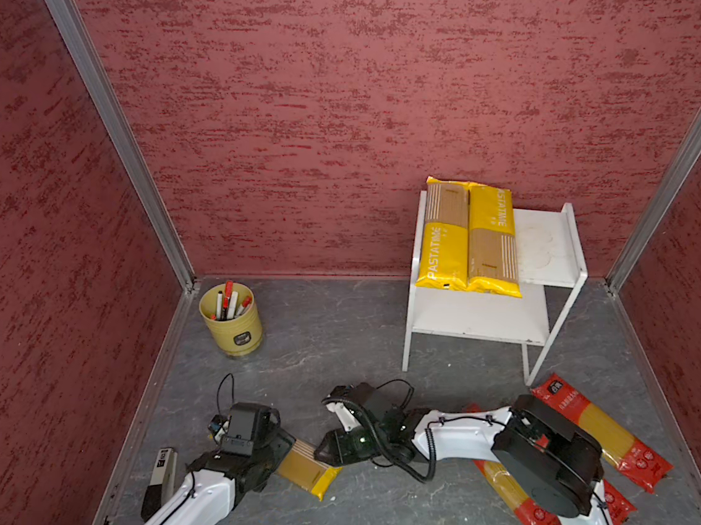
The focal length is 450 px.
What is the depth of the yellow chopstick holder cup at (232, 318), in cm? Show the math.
Physical size ≈ 17.1 cm
Endpoints: (220, 282), (243, 354)
Apparent size = sqrt((243 - 220)^2 + (354 - 282)^2) = 76 px
Distance = focal length * physical size / apparent size = 450 * 17.1 / 76 = 101.3 cm
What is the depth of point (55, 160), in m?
0.77
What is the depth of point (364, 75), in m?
0.84
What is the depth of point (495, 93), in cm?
87.0
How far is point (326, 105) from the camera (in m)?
0.89
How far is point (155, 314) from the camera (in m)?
1.11
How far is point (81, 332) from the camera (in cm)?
83.1
